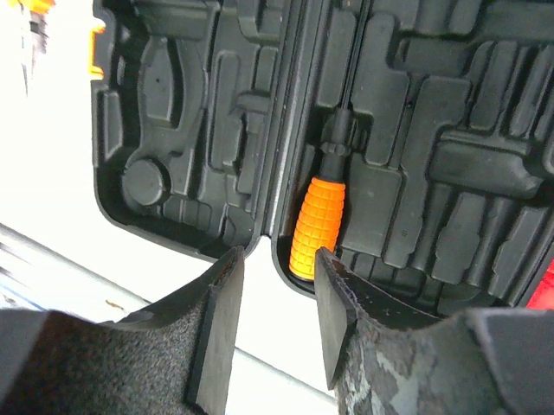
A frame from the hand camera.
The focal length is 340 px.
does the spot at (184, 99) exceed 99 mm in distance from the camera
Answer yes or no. yes
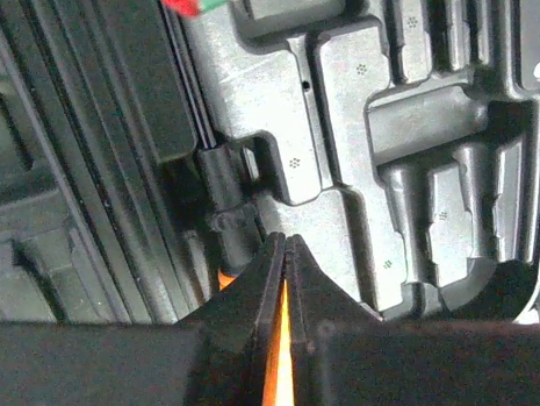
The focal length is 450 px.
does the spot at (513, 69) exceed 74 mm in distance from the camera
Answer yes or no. yes
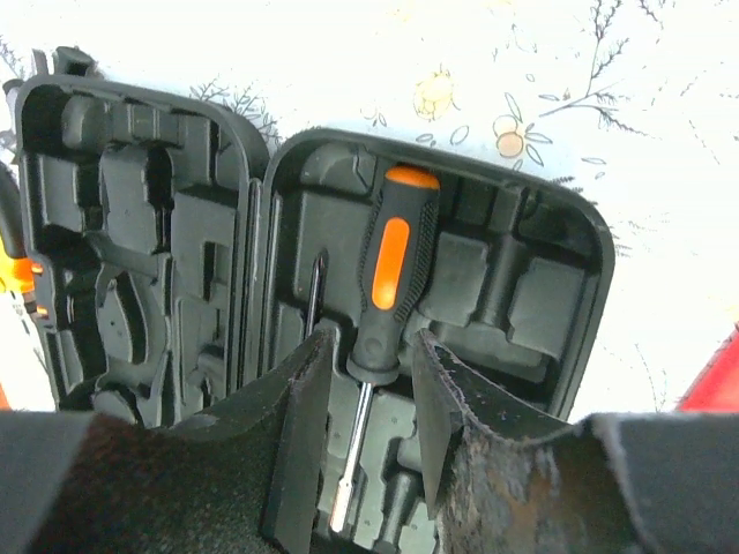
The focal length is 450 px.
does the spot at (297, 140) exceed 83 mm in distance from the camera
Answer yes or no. yes
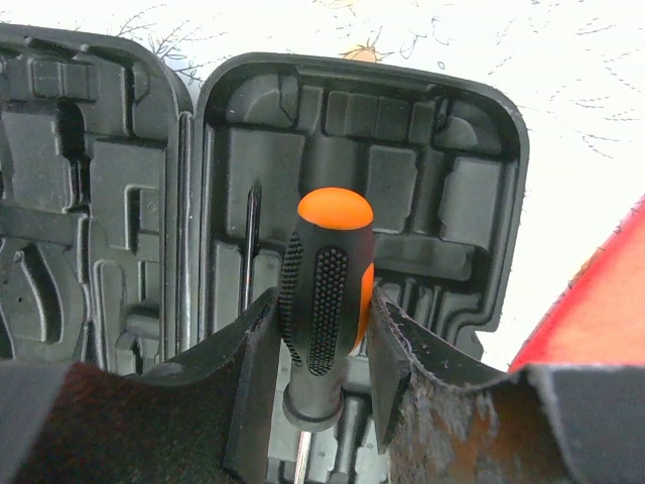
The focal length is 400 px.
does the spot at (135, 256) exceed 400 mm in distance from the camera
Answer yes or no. no
